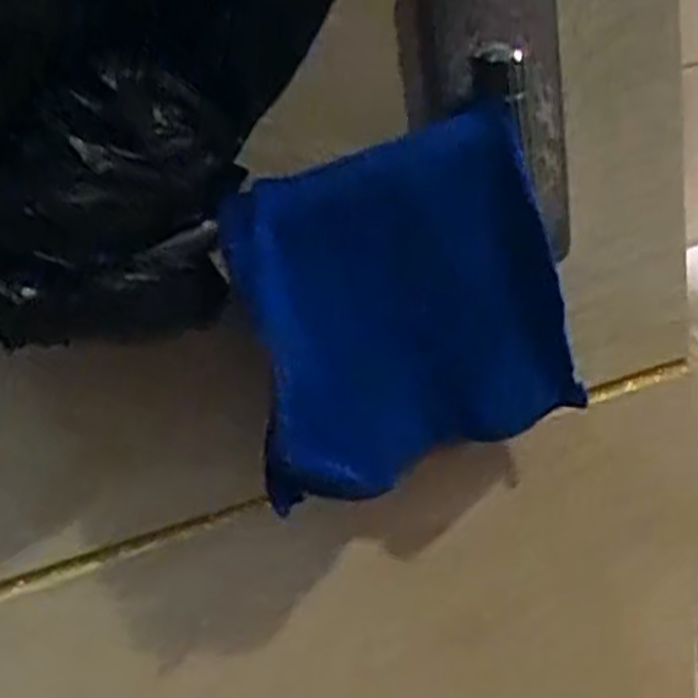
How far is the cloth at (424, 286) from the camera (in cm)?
34.1
